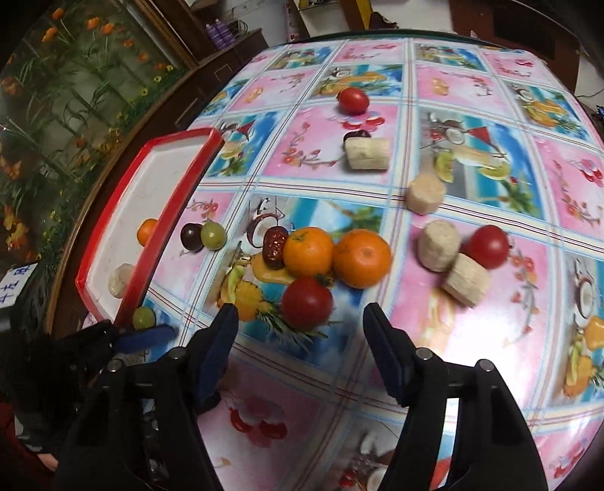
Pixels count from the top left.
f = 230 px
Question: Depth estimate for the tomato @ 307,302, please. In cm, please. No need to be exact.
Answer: 13

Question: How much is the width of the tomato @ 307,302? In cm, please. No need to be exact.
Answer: 3

